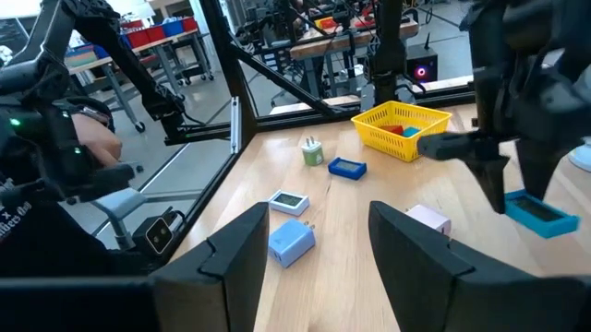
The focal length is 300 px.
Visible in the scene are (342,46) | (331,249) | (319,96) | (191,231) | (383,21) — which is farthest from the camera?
(319,96)

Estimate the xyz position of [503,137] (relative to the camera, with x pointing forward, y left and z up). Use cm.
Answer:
(29.6, -20.9, 2.6)

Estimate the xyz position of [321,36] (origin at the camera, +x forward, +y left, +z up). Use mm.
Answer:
(2042, -187, 875)

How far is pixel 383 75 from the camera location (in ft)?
2.20

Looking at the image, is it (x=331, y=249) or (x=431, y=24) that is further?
(x=431, y=24)

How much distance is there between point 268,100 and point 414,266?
3.04 m

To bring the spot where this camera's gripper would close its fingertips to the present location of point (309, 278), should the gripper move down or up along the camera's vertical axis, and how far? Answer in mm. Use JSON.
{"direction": "down", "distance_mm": 121}

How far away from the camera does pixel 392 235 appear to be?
0.09 meters

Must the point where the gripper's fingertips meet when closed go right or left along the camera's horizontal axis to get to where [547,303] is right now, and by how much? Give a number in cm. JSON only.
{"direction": "right", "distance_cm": 2.3}

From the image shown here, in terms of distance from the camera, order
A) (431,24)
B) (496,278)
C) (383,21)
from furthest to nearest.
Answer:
(431,24)
(383,21)
(496,278)

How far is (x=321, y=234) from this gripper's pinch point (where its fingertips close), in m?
0.33

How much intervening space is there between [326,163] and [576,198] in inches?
14.55

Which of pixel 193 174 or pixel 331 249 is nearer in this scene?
pixel 331 249

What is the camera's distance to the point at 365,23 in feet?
6.59

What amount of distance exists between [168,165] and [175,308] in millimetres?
3135

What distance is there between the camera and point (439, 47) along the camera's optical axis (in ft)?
13.27

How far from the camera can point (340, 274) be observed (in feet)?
1.18

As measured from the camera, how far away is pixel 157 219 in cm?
46.2

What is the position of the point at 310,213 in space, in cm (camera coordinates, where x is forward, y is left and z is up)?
(47.1, -2.6, -7.7)

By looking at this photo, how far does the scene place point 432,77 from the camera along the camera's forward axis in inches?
99.65

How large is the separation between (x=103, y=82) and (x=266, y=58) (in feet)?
9.45

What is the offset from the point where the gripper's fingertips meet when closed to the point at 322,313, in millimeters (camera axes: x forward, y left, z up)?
(211, -20, -142)

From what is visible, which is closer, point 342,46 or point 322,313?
point 322,313

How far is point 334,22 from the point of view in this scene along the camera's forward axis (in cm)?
216.3

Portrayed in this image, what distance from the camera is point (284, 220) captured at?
46.9cm

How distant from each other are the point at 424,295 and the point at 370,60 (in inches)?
26.12

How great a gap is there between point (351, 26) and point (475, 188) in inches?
74.00
